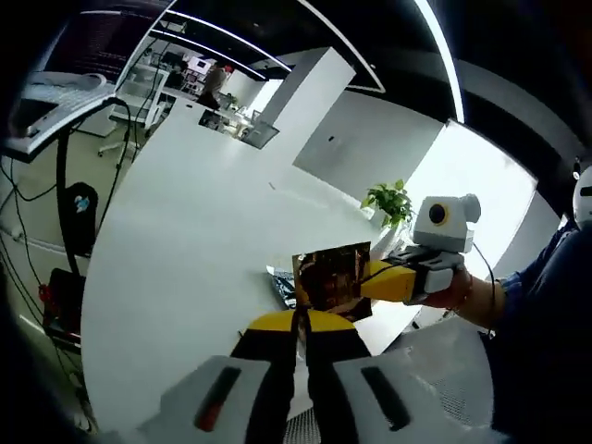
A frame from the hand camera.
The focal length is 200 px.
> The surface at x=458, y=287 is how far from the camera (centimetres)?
16.7cm
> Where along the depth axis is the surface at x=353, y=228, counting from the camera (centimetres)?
85.6cm
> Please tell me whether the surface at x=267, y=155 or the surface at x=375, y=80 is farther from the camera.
the surface at x=375, y=80
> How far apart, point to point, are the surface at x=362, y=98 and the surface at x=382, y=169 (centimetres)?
176.2cm
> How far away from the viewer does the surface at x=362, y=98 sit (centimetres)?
326.7cm
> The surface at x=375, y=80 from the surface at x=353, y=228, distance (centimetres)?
324.3cm
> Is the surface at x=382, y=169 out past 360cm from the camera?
no
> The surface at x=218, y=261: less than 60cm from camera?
yes
